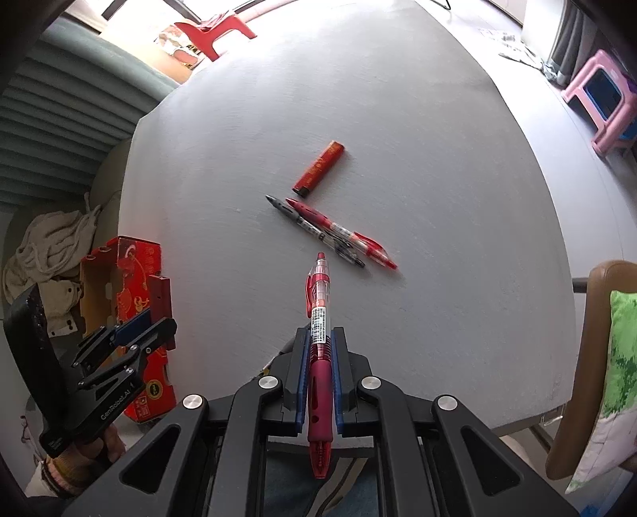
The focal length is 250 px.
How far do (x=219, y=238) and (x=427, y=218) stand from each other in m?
0.252

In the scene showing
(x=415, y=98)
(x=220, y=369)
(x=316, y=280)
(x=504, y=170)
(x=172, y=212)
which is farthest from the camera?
(x=172, y=212)

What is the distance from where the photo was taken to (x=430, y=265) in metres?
0.218

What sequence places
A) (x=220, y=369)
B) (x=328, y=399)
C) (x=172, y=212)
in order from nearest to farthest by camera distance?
1. (x=328, y=399)
2. (x=220, y=369)
3. (x=172, y=212)

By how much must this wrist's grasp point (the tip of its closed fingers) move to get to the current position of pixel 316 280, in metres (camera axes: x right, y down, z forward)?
(-0.004, -0.031, 0.018)

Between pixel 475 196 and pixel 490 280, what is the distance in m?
0.086

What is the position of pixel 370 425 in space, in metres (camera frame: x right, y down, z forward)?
(0.015, 0.047, 0.063)

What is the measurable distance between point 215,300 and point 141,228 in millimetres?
258

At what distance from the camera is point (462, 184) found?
0.210 meters

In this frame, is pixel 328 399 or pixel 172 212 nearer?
pixel 328 399

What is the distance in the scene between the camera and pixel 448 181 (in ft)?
0.706

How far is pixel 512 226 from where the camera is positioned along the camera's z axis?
7.48 inches

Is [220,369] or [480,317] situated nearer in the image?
[480,317]

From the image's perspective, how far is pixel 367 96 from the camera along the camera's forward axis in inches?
9.83

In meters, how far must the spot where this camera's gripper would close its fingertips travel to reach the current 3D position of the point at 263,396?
0.063

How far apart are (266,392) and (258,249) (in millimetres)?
227

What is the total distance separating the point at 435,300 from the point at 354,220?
0.113 m

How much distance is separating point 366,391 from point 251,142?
1.103ft

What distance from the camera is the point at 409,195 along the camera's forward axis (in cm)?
22.9

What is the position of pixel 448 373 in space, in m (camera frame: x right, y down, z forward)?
(0.126, 0.100, 0.203)

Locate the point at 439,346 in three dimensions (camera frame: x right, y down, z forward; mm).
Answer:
(115, 72, 209)

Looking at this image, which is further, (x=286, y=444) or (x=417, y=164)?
(x=286, y=444)

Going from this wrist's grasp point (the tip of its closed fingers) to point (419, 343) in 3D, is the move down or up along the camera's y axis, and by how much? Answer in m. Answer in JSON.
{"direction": "down", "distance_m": 0.032}

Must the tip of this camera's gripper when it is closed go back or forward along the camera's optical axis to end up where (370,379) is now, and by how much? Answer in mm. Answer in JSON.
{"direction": "back", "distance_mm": 52}

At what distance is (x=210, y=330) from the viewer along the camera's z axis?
0.987 ft

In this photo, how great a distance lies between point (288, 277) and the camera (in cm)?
26.6

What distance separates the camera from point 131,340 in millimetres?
177
